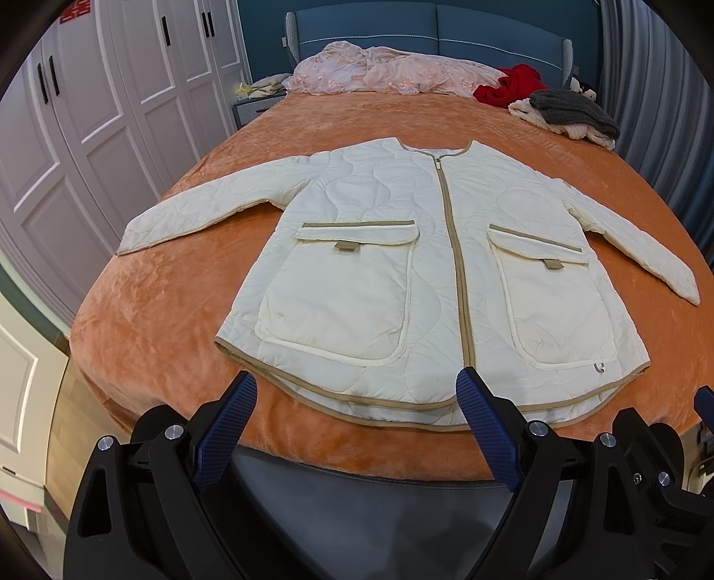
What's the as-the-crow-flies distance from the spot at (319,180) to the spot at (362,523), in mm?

approx 509 millimetres

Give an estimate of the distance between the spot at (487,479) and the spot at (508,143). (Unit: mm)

They're about 804 millimetres apart.

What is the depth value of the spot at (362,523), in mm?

192 millimetres or so.

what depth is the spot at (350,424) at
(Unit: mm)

225 millimetres.

